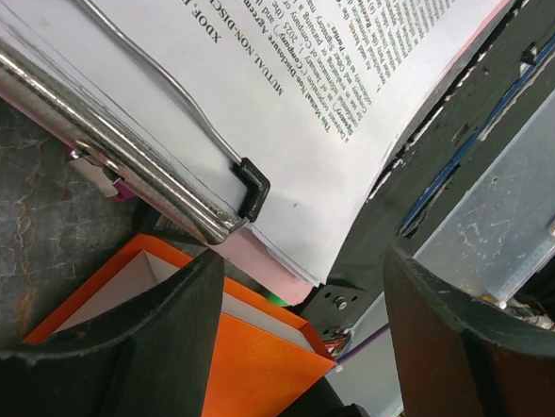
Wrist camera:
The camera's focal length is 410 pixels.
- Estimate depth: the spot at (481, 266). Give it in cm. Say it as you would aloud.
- fifty centimetres
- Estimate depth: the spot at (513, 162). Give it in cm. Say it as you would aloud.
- thirty-six centimetres
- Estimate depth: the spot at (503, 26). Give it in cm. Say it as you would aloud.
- twenty-four centimetres
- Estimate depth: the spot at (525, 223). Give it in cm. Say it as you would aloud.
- forty-nine centimetres
